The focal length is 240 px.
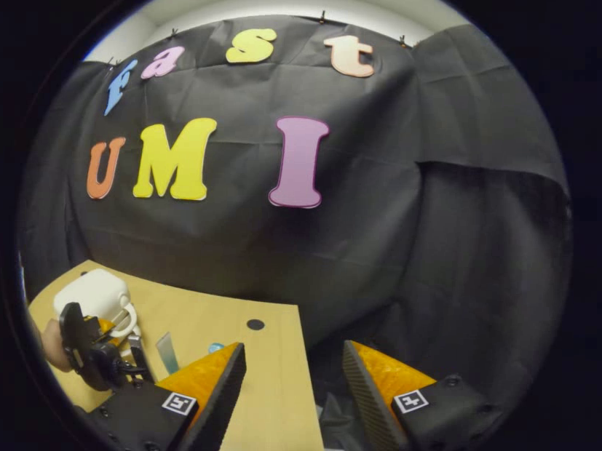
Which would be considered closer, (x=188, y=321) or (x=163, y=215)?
(x=188, y=321)

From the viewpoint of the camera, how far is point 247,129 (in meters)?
0.70

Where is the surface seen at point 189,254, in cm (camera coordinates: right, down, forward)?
(-38.2, 10.1, 75.5)

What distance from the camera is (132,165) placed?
70.8cm

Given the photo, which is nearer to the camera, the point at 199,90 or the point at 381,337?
the point at 199,90

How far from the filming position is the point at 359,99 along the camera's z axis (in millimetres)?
703

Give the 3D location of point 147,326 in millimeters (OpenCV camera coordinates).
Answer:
(-446, 312, 525)

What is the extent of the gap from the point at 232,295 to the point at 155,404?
798 millimetres

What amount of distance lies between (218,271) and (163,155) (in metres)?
0.51

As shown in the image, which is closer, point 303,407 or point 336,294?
point 303,407

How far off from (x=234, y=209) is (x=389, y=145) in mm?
584

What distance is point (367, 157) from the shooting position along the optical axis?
0.76 meters

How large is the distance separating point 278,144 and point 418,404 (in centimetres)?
75.6

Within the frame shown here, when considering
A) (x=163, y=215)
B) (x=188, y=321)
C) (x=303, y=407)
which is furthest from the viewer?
(x=163, y=215)

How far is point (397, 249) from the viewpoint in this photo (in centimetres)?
81.1

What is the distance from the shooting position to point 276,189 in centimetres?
72.7

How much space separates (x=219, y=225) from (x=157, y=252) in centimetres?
27.6

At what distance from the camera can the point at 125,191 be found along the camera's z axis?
2.345 feet

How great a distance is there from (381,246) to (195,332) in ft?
2.19

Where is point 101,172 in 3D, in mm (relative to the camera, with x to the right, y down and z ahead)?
(-793, -293, 694)

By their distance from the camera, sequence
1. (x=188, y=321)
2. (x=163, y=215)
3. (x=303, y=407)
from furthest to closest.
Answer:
(x=163, y=215) → (x=188, y=321) → (x=303, y=407)

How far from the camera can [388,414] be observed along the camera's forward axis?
0.06 metres

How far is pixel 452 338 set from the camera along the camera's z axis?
565 mm
